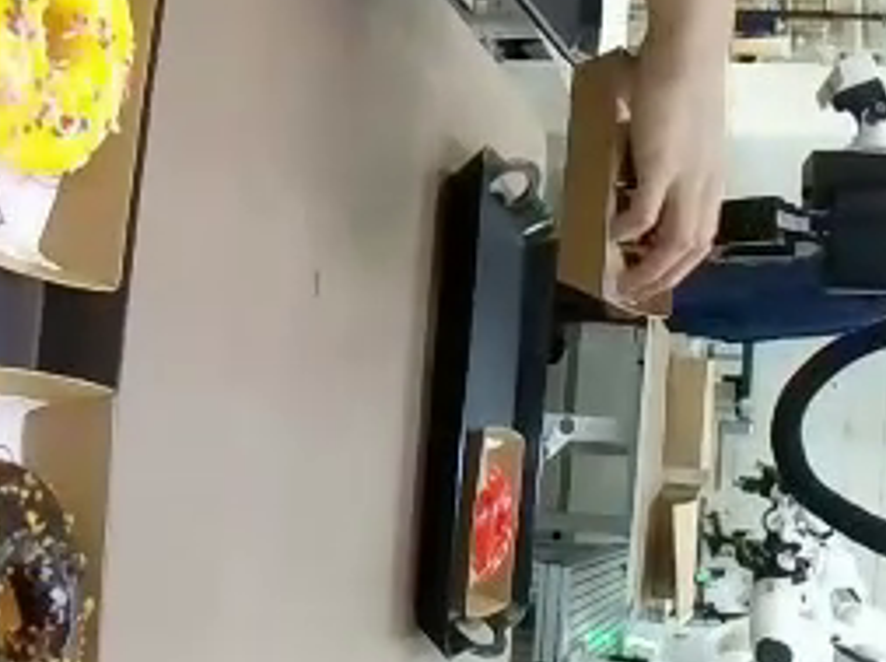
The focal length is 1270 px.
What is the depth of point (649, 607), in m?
2.965
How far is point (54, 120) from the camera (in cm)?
38.1
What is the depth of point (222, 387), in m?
0.619
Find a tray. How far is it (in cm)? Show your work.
Location: (492, 232)
Endpoints: (469, 654), (501, 161)
Size in the image = √((501 - 469)² + (654 - 161)²) = 494 px
True size ≈ 39.7 cm
Distance from the camera = focal length × true size / size in the image = 1270 × 39.7 / 494 = 102.1 cm
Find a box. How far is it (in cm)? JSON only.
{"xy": [89, 232], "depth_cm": 42.7}
